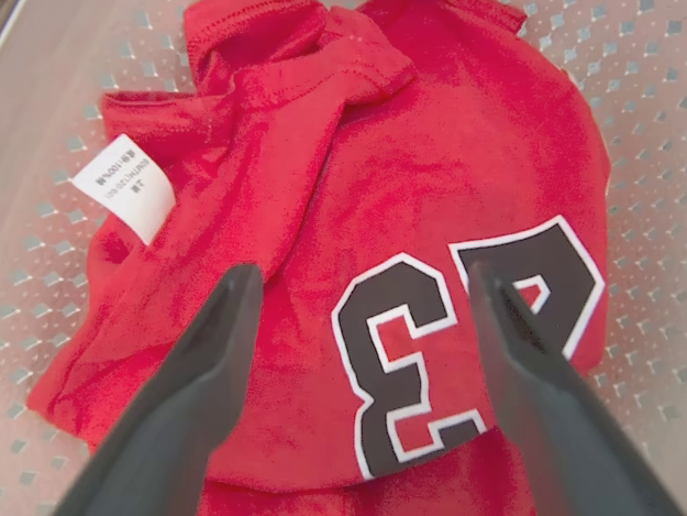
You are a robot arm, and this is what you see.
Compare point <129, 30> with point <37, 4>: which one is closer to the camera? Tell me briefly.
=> Pretty sure it's point <37, 4>.
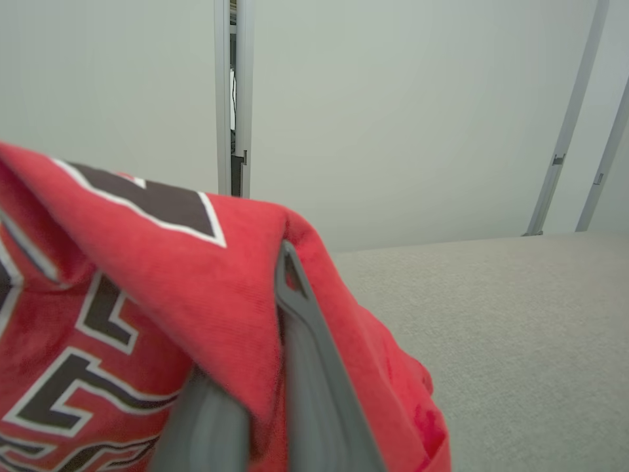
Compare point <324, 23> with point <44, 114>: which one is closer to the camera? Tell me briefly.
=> Pretty sure it's point <44, 114>.
